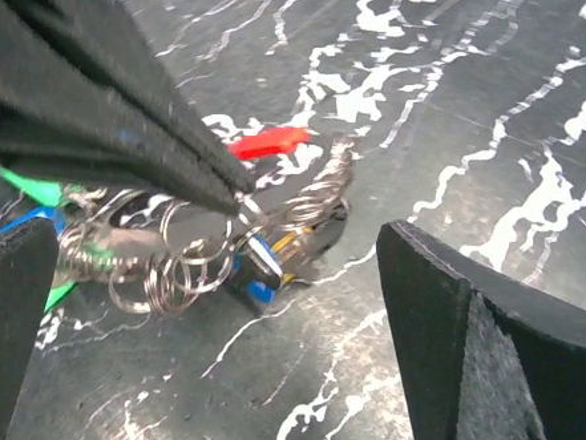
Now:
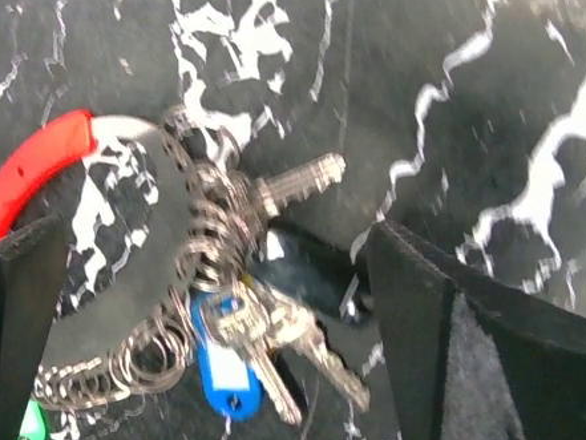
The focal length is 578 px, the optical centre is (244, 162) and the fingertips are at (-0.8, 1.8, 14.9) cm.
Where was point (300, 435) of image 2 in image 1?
[283, 376]
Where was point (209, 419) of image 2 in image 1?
[205, 346]
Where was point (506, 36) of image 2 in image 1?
[500, 157]
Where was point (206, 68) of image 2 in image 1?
[318, 105]
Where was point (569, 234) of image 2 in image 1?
[510, 271]
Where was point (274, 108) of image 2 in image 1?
[356, 144]
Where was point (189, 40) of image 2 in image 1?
[314, 86]
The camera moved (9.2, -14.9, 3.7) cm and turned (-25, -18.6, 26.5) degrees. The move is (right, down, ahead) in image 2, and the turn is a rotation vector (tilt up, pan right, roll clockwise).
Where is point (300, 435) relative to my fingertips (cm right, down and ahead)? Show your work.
Same point in image 1: (283, 376)
Lens distortion: small
Without the rotation = (283, 376) rotated by (25, 18.6, -26.5) degrees = (511, 42)
Disparity in y = 42 − 435 = -393 px
Pixels from centre = 42 − 162 = -120 px
Depth = (focal length × move down − pixels from centre × move ahead) / disparity = (578 × (-14.9) − (-120) × 3.7) / (-393) = (-8612.2 − (-444)) / (-393) = -8168.2 / (-393) = 20.8 cm
Right of the camera = (x − centre x) × depth / focal length = (300 − 244) × 20.8 / 578 = 2.0 cm
Down from the camera = (y − centre y) × depth / focal length = (435 − 162) × 20.8 / 578 = 9.8 cm
From the fingertips = (right, down, depth) − fingertips = (2.0, 9.8, 20.8) − (-0.8, 1.8, 14.9) = (2.8, 8.0, 5.9) cm
Is that point where the fingertips would close? no
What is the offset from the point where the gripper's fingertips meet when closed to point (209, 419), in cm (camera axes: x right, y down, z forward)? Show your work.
Same point in image 1: (205, 346)
Lens distortion: small
Without the rotation = (205, 346) rotated by (25, 18.6, -26.5) degrees = (420, 50)
Disparity in y = 50 − 419 = -369 px
Pixels from centre = 50 − 162 = -112 px
Depth = (focal length × move down − pixels from centre × move ahead) / disparity = (578 × (-14.9) − (-112) × 3.7) / (-369) = (-8612.2 − (-414.4)) / (-369) = -8197.8 / (-369) = 22.2 cm
Right of the camera = (x − centre x) × depth / focal length = (209 − 244) × 22.2 / 578 = -1.3 cm
Down from the camera = (y − centre y) × depth / focal length = (419 − 162) × 22.2 / 578 = 9.9 cm
From the fingertips = (right, down, depth) − fingertips = (-1.3, 9.9, 22.2) − (-0.8, 1.8, 14.9) = (-0.5, 8.1, 7.3) cm
Is that point where the fingertips would close? no
